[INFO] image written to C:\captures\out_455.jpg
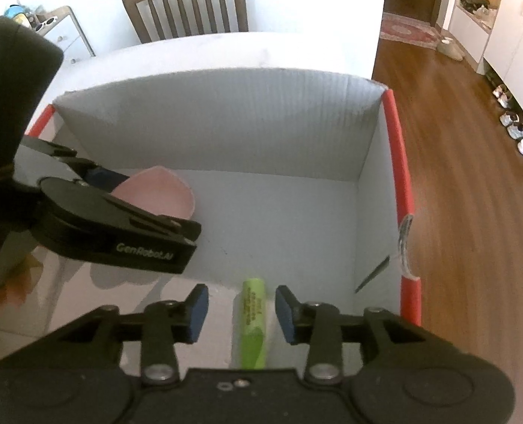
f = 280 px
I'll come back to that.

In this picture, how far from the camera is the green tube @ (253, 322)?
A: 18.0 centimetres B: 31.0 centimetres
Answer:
A: 18.0 centimetres
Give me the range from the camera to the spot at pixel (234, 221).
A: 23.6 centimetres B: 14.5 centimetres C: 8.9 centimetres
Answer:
A: 23.6 centimetres
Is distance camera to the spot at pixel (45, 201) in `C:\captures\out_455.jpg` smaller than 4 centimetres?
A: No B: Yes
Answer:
A: No
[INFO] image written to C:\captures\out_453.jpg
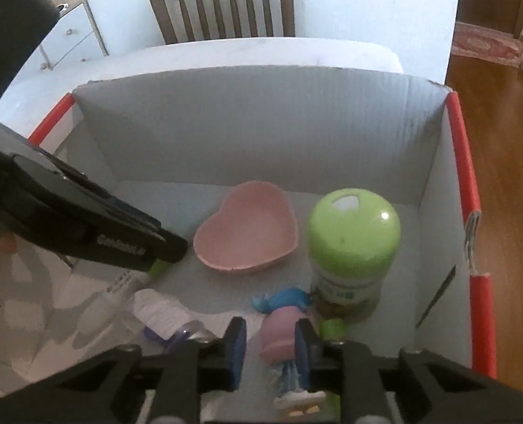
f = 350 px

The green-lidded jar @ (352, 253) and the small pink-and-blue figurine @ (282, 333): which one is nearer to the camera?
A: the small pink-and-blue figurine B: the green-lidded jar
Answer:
B: the green-lidded jar
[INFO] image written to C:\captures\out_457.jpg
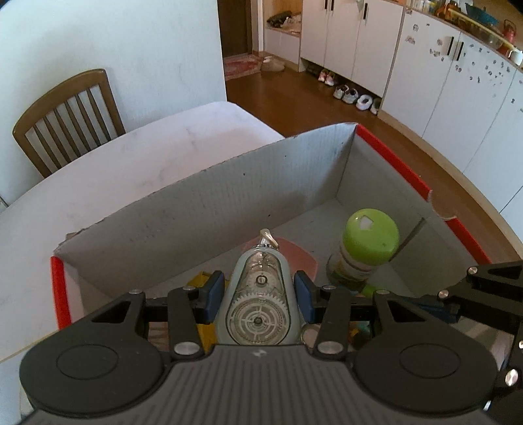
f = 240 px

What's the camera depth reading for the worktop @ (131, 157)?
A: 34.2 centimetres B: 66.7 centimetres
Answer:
A: 34.2 centimetres
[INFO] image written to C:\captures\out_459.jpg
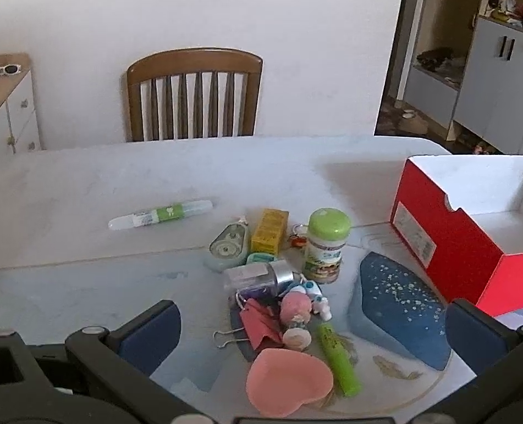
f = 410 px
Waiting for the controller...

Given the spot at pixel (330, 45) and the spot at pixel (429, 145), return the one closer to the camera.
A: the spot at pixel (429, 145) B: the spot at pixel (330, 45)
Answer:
A: the spot at pixel (429, 145)
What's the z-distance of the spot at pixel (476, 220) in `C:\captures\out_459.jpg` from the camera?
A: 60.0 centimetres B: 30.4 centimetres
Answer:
A: 60.0 centimetres
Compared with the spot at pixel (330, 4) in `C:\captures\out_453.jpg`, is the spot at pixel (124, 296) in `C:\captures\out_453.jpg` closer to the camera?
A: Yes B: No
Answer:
A: Yes
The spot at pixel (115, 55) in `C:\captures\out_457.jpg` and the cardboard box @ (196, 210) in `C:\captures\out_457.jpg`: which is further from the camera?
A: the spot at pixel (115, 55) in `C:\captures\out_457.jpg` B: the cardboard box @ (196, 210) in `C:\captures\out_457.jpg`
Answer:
A: the spot at pixel (115, 55) in `C:\captures\out_457.jpg`
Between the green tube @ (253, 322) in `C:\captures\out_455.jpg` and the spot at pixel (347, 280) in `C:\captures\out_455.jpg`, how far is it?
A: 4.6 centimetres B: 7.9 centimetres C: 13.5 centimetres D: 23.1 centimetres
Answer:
B: 7.9 centimetres
